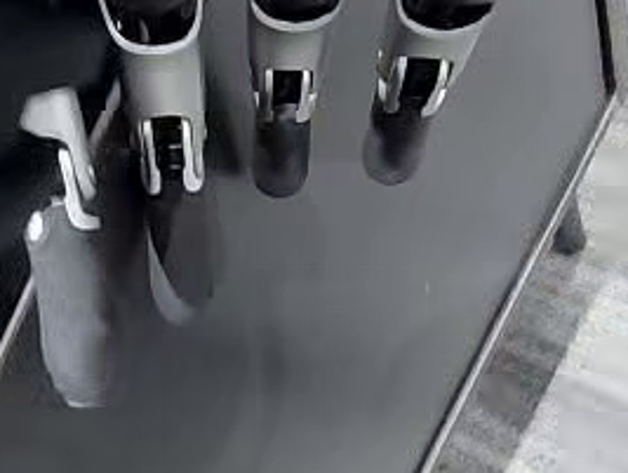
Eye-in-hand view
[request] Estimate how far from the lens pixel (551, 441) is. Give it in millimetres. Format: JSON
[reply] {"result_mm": 636}
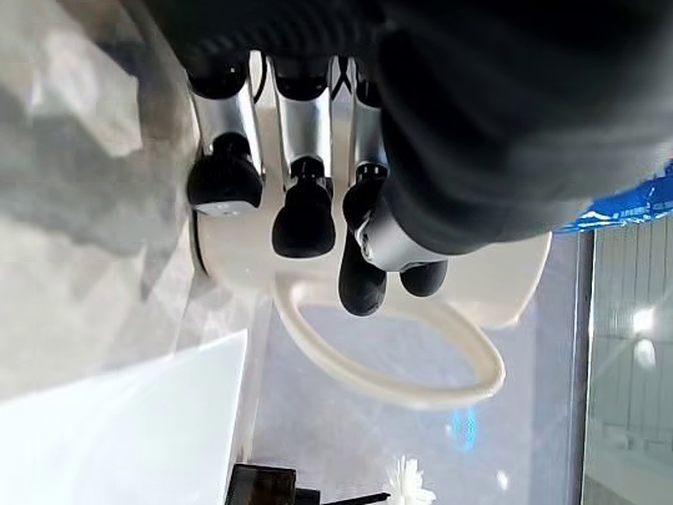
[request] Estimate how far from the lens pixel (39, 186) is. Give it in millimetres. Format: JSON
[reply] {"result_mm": 85}
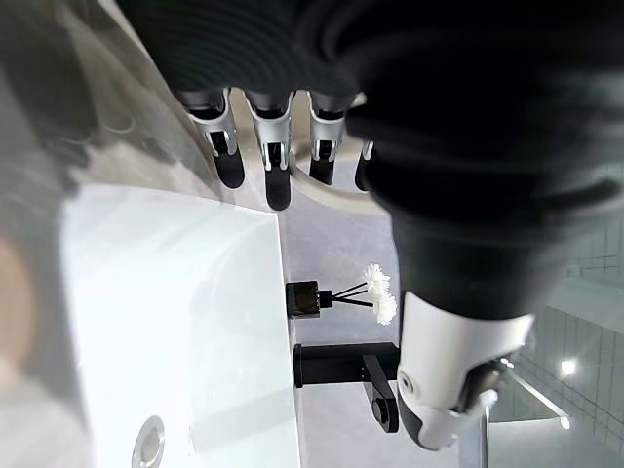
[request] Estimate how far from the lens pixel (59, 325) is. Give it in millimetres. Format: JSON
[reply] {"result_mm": 71}
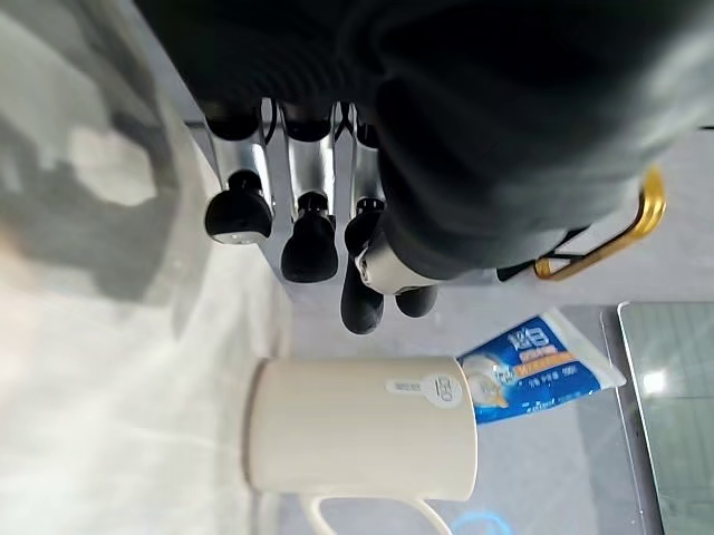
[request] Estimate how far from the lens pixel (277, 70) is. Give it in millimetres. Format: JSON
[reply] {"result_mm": 67}
